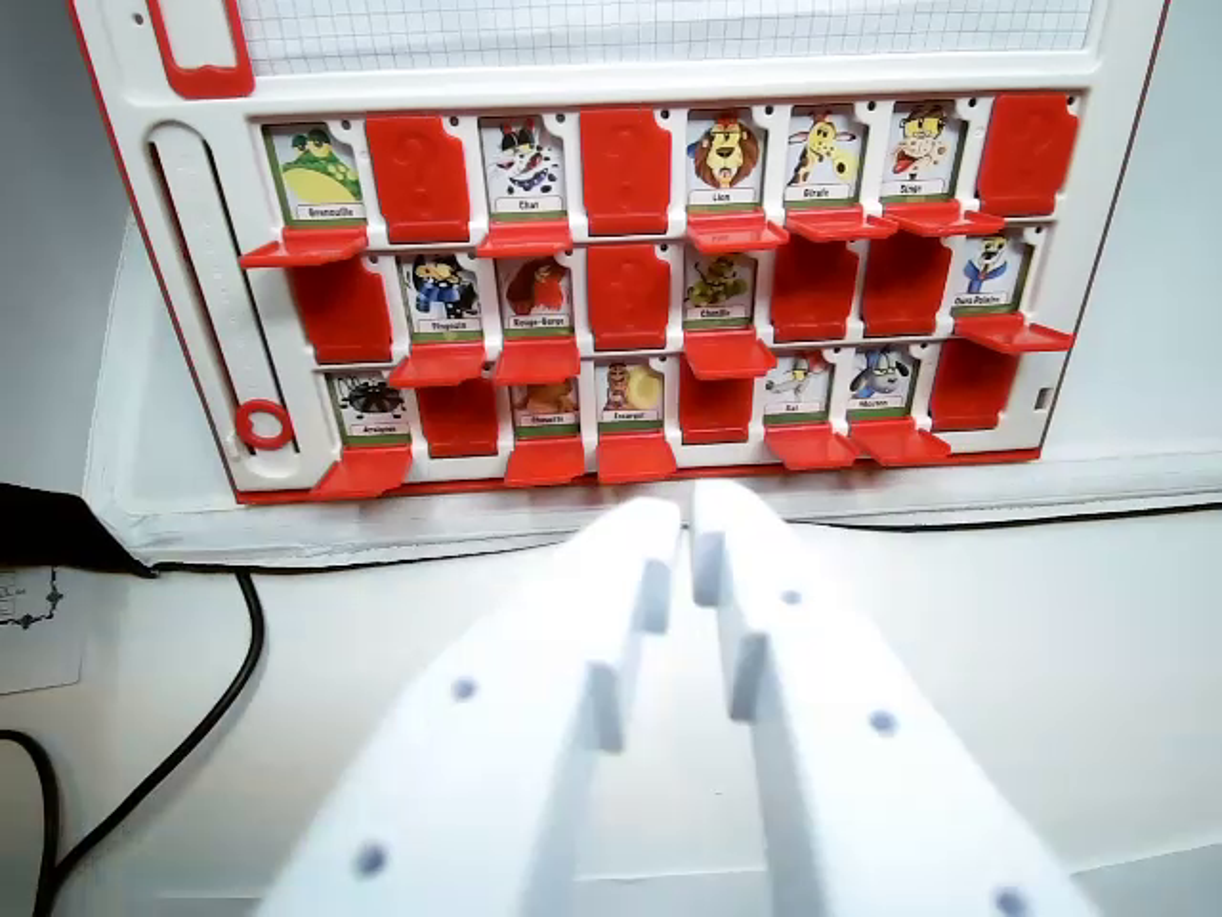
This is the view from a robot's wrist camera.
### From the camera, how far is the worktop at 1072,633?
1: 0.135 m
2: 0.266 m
2

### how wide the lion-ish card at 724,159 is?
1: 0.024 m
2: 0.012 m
1

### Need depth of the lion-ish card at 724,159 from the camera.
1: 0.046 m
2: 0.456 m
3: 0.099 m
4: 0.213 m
4

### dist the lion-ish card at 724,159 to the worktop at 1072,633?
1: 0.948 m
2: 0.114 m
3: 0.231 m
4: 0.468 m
3

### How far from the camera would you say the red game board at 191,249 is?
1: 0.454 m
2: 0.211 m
2

